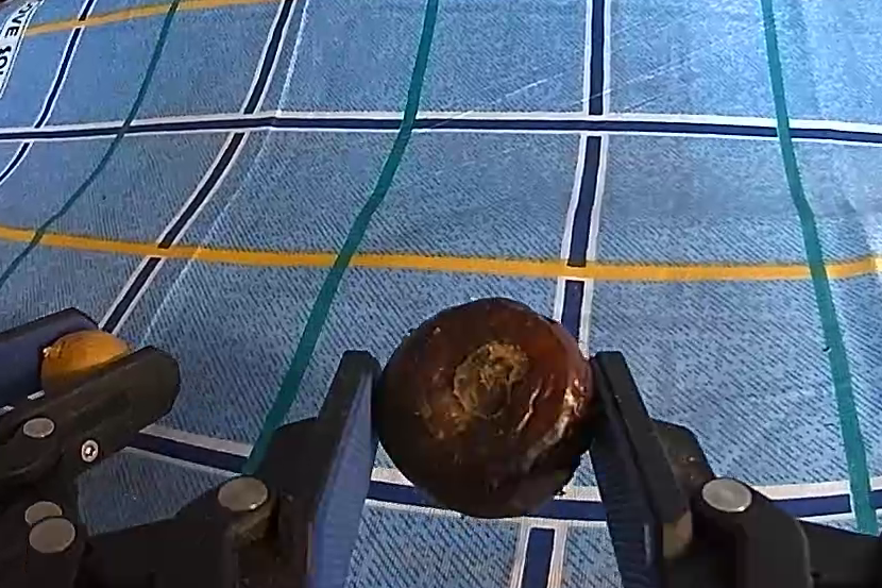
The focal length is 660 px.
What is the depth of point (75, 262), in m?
0.23
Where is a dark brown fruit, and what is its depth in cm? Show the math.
Position in the image: (484, 401)
Edges: (401, 344), (574, 467)
Apparent span = √((574 - 401)² + (467 - 344)²) = 212 px
Real span ≈ 3.6 cm
Depth = focal length · real span / apparent span = 660 · 3.6 / 212 = 11.2 cm
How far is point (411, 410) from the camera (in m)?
0.10
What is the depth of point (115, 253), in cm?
23.3
